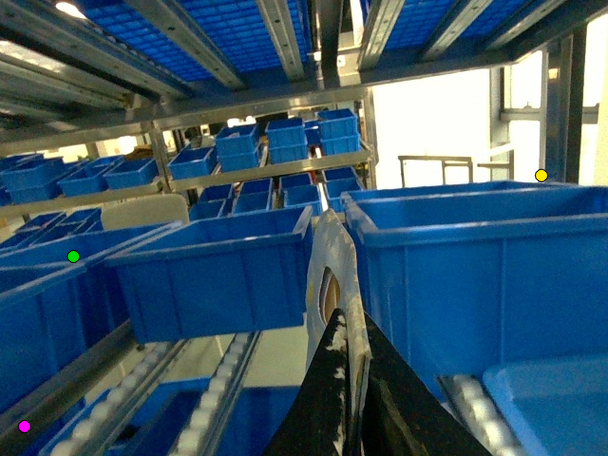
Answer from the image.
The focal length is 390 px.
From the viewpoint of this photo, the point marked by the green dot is 38.9 inches away.
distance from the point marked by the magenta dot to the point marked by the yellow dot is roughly 46.7 inches
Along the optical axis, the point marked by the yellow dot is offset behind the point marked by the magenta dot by 21.1 inches.
